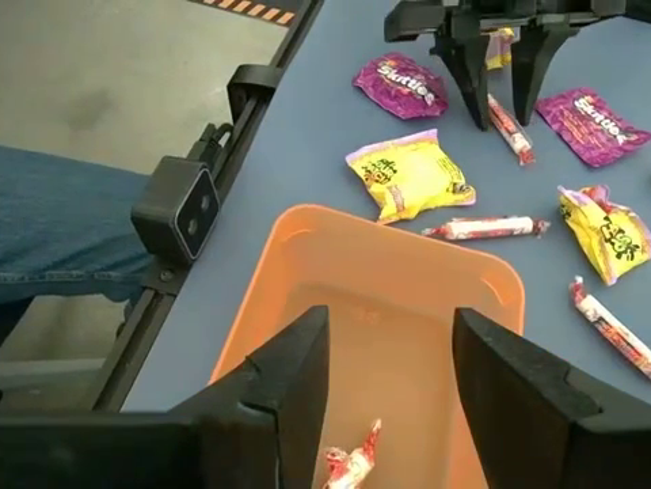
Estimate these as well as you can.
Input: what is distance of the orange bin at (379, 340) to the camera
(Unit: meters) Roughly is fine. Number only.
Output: 0.26
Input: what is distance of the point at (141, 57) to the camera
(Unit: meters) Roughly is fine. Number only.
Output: 1.56
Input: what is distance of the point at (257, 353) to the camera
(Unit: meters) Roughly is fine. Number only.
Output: 0.08
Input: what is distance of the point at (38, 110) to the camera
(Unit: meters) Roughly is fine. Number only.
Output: 1.39
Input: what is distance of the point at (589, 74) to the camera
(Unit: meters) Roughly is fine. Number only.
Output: 0.41
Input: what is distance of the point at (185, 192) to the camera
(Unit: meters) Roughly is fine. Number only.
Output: 0.24
